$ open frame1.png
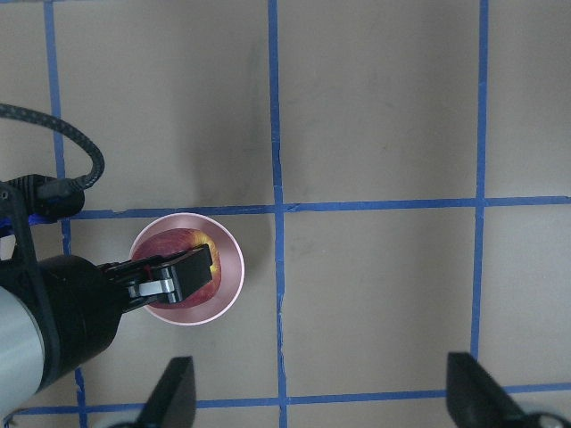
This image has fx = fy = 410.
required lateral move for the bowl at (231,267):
left
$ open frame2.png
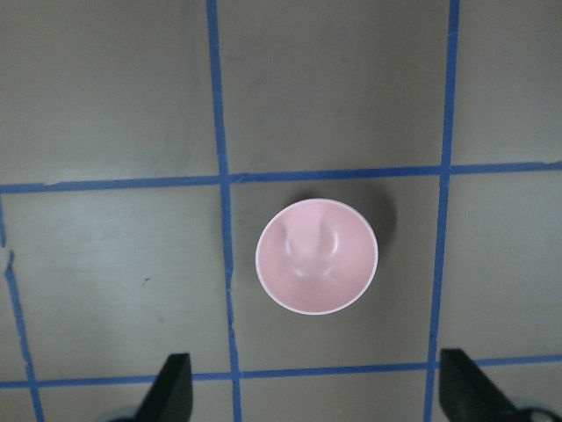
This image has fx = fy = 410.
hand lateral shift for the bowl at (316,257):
right by 2 cm
